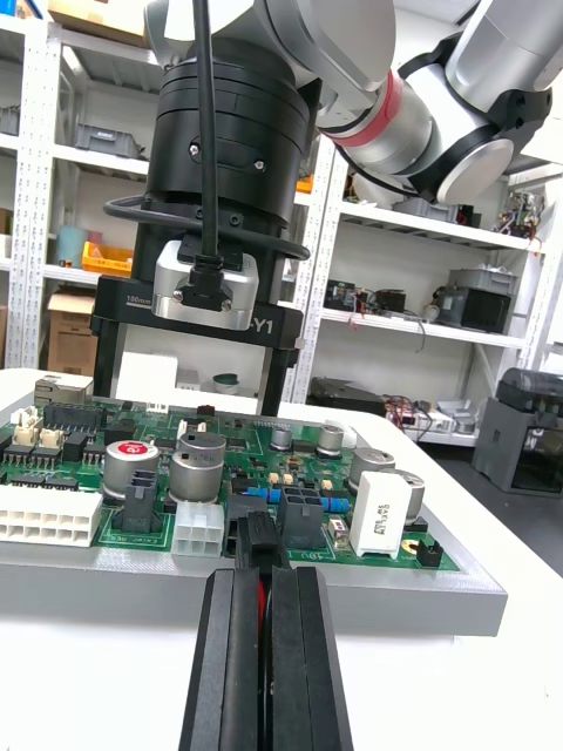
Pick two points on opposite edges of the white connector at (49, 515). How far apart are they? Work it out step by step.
Physical span ~ 1.7 cm
Edges: (47, 543), (51, 489)
Span in the image = sqrt((51 - 47)**2 + (543 - 489)**2) = 54 px
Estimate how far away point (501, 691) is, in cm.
29.9
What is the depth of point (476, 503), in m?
0.58
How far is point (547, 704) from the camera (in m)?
0.30
